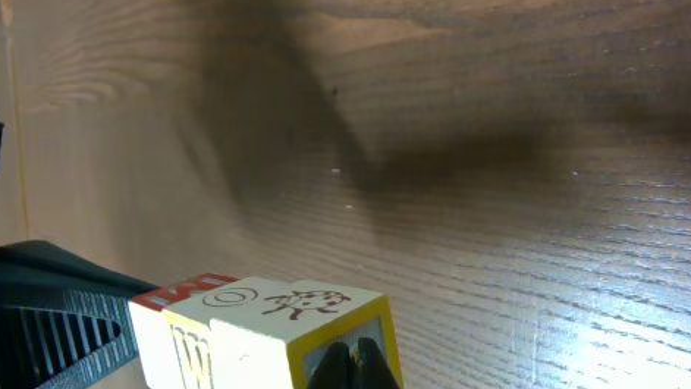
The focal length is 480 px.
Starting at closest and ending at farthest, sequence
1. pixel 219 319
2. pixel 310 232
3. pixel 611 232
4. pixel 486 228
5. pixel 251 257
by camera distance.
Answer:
pixel 219 319 → pixel 611 232 → pixel 486 228 → pixel 310 232 → pixel 251 257

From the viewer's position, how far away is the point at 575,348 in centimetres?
14.3

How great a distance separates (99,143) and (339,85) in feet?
1.18

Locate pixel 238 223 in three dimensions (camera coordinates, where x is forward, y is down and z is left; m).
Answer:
(0.285, 0.018, 0.064)

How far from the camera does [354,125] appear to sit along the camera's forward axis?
0.20m

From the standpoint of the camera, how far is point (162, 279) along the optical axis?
383mm

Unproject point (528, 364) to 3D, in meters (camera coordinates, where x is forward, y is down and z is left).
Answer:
(0.155, 0.056, -0.060)

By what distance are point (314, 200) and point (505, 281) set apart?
0.10 meters

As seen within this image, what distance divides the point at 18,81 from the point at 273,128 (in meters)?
0.74

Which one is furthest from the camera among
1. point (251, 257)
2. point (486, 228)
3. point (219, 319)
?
point (251, 257)

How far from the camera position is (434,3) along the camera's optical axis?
170 mm

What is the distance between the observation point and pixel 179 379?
0.412 feet

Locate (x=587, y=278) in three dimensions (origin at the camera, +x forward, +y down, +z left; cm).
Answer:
(13.9, 2.5, -7.1)

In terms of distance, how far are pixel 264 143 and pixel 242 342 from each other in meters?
0.17

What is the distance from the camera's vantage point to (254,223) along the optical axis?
0.27 meters

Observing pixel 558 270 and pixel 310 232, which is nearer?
pixel 558 270

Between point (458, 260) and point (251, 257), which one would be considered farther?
point (251, 257)

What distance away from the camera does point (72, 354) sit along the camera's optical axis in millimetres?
158

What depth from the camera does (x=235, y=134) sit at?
27.7cm

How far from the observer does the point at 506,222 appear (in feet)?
0.51

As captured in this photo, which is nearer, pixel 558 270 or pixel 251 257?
pixel 558 270

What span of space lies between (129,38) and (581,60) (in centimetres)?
36.2

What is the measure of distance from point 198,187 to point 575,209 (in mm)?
244
